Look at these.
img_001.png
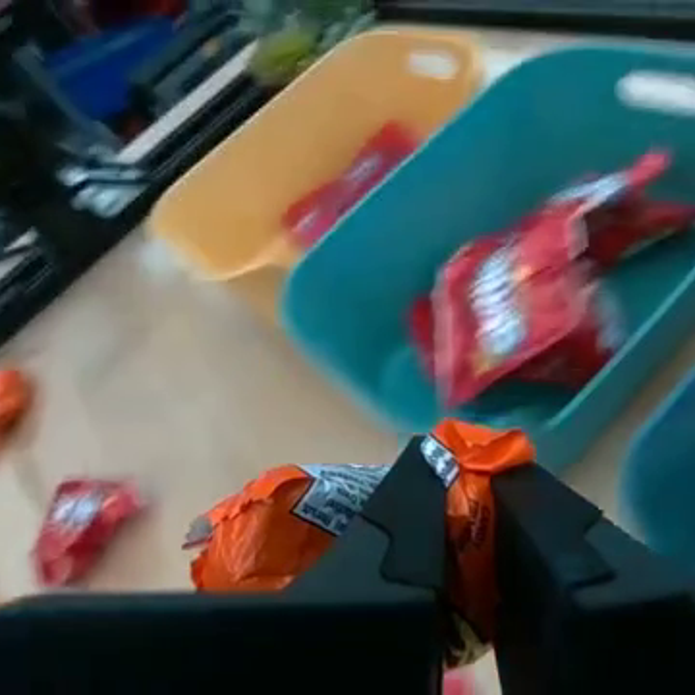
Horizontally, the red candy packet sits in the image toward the left.
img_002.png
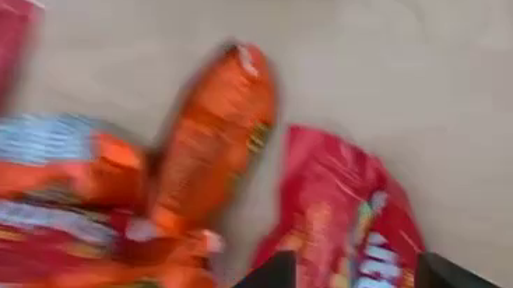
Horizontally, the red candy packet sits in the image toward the right.
